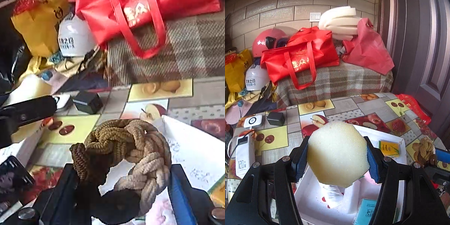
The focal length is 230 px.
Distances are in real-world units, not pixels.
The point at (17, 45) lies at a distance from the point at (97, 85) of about 451 mm.
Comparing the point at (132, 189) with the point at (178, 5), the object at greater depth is the point at (178, 5).
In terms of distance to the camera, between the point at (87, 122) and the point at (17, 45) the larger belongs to the point at (17, 45).
